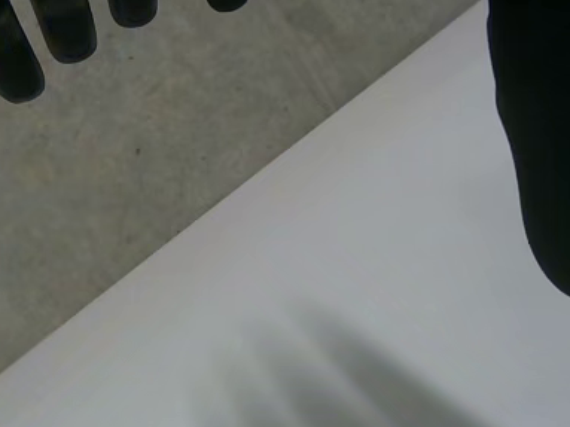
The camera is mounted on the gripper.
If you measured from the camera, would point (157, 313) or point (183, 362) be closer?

Point (183, 362).

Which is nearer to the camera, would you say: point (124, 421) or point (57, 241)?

Point (124, 421).

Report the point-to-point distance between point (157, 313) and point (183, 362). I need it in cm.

~10.8 centimeters.

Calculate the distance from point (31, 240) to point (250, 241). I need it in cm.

~25.8 centimeters.

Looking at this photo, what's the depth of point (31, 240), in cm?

~60.1 centimeters.

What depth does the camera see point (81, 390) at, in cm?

~44.5 centimeters.

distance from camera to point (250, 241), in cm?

~50.2 centimeters.

